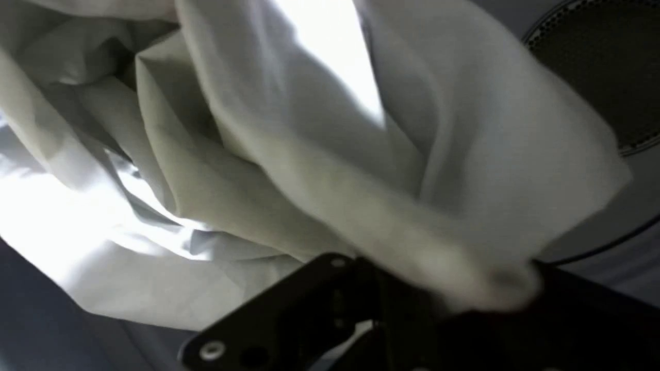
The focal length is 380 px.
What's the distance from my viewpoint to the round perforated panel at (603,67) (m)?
~0.478 m
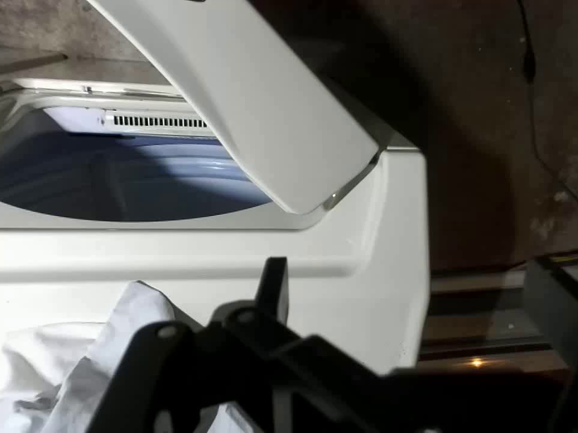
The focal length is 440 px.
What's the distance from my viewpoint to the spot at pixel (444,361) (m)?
~1.618 m
